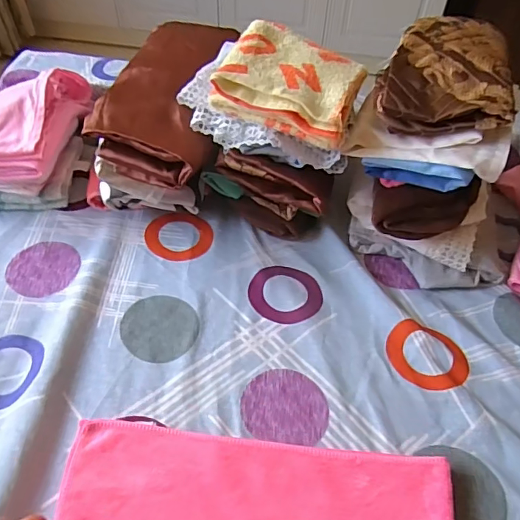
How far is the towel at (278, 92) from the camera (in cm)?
57.9
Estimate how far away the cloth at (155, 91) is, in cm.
65.3
